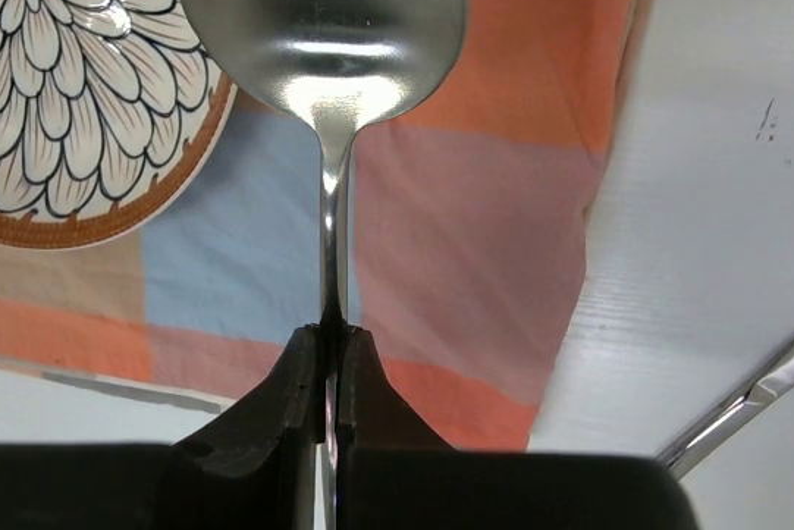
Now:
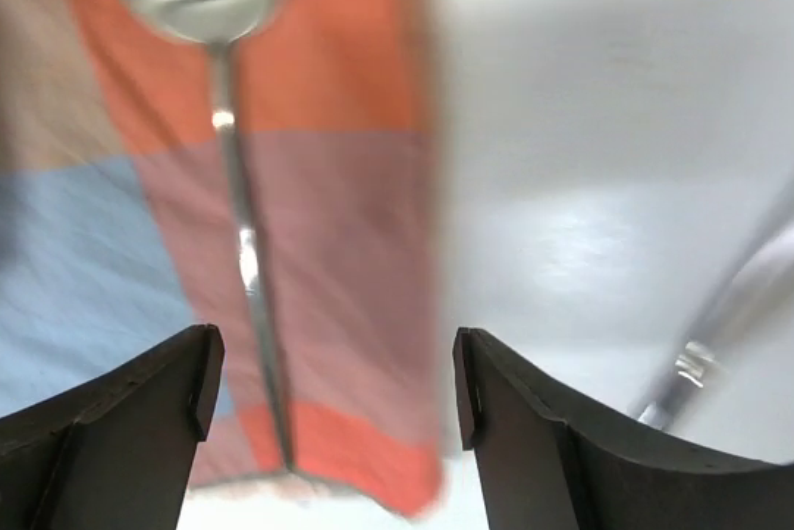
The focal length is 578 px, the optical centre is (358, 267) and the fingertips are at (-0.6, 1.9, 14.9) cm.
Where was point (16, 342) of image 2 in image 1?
[199, 251]
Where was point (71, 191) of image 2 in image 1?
[303, 139]
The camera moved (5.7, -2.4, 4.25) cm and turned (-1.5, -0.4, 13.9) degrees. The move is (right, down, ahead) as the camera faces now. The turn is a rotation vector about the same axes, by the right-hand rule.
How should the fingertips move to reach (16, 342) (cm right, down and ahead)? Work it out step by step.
Same point in image 1: (199, 251)
Lens distortion: small
With the camera's turn undone = (199, 251) rotated by (1.5, 0.4, -13.9) degrees = (202, 274)
Disparity in x = 202 - 16 = 186 px
Pixels from centre = 202 - 358 = -156 px
Depth = (focal length * move right - pixels from centre * move ahead) / disparity = (578 * 5.7 - (-156) * 4.25) / 186 = (3294.6 - (-663)) / 186 = 3957.6 / 186 = 21.3 cm
Right of the camera ~ -12.8 cm
Down from the camera ~ 2.8 cm
Offset = (right, down, depth) - fingertips = (-12.8, 2.8, 21.3) - (-0.6, 1.9, 14.9) = (-12.2, 0.9, 6.4) cm
Would closing now pinch that exact spot? no
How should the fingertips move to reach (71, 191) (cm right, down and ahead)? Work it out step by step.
Same point in image 1: (303, 139)
Lens distortion: small
With the camera's turn undone = (303, 139) rotated by (1.5, 0.4, -13.9) degrees = (276, 140)
Disparity in x = 276 - 71 = 205 px
Pixels from centre = 276 - 358 = -82 px
Depth = (focal length * move right - pixels from centre * move ahead) / disparity = (578 * 5.7 - (-82) * 4.25) / 205 = (3294.6 - (-348.5)) / 205 = 3643.1 / 205 = 17.8 cm
Right of the camera = (x - centre x) * depth / focal length = (71 - 358) * 17.8 / 578 = -8.8 cm
Down from the camera = (y - centre y) * depth / focal length = (191 - 267) * 17.8 / 578 = -2.3 cm
Offset = (right, down, depth) - fingertips = (-8.8, -2.3, 17.8) - (-0.6, 1.9, 14.9) = (-8.2, -4.2, 2.9) cm
Would closing now pinch that exact spot? no
